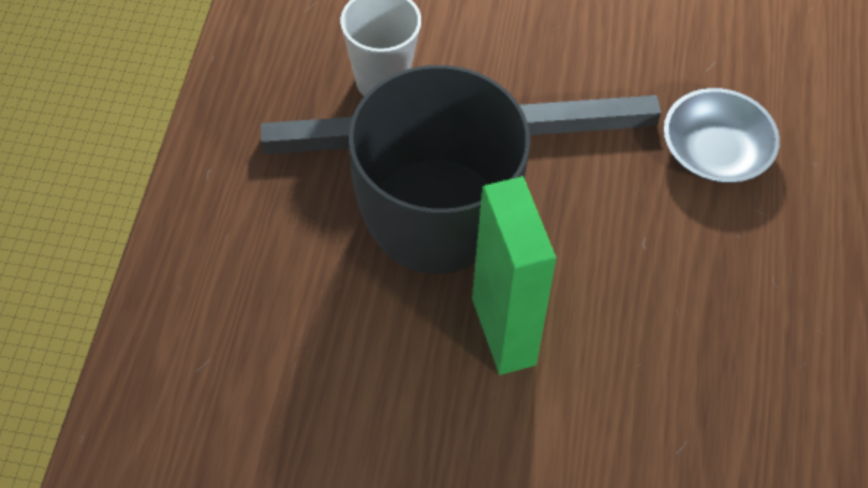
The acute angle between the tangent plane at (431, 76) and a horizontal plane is 89°.
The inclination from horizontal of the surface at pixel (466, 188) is 0°.
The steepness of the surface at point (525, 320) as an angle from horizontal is 90°.
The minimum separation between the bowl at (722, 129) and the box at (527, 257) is 16.0cm.
